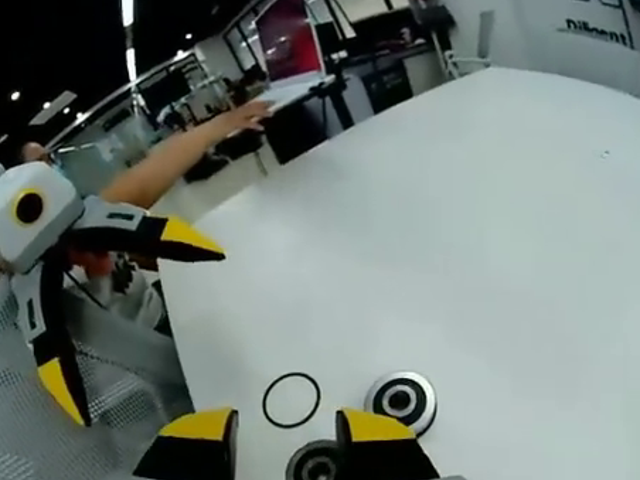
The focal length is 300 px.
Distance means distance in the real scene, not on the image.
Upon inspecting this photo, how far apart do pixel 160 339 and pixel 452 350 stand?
28.0cm

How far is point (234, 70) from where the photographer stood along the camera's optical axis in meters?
4.477

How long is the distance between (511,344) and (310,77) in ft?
2.049

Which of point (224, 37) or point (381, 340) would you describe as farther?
point (224, 37)

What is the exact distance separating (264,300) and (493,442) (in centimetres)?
22.9

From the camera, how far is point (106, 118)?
374.6 centimetres

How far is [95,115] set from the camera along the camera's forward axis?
12.078 ft

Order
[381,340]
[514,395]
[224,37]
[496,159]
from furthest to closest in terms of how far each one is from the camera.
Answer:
[224,37], [496,159], [381,340], [514,395]

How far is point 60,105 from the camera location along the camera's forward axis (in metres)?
2.809

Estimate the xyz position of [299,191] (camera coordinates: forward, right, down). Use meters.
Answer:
(0.442, -0.030, -0.072)

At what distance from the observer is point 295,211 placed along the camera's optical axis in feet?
1.304

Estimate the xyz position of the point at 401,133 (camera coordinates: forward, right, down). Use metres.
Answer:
(0.503, 0.149, -0.192)

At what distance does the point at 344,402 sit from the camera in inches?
6.87

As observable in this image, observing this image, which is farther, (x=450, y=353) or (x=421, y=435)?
(x=450, y=353)

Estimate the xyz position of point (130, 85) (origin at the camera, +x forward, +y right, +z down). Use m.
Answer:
(3.857, -3.097, -2.734)

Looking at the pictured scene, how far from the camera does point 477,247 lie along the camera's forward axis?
0.793 ft

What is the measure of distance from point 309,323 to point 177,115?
3813mm

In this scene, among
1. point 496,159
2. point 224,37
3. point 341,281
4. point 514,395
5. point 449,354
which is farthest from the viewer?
point 224,37

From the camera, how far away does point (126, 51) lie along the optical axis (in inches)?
120.03

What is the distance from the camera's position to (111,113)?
3.779 m

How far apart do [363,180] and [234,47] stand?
208.99 inches

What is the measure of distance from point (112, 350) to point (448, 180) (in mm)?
405

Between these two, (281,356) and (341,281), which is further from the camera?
(341,281)
